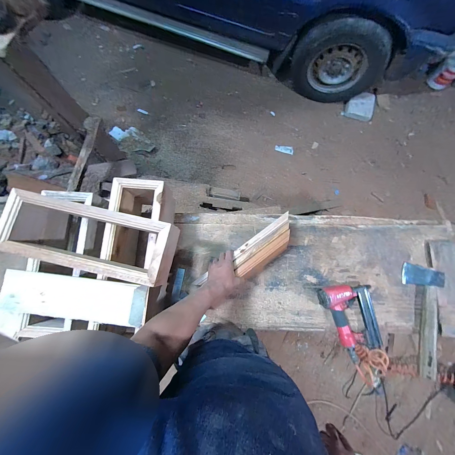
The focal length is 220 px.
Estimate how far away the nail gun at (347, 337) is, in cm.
73.2
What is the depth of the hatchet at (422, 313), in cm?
72.8
